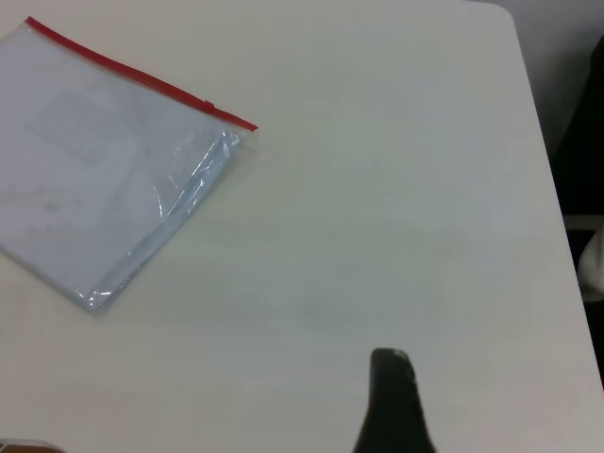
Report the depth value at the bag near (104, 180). roughly 55.4 centimeters
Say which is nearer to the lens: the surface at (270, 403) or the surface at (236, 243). the surface at (270, 403)
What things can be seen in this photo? A clear zip bag with a red strip lies on a white table, with a dark blurry gripper part and a brownish object at the bottom edge and some dark things beyond the table on the right.
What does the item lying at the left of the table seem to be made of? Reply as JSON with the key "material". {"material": "plastic"}
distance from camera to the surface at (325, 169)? roughly 58.2 centimeters
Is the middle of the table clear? Yes, the middle of the table is clear.
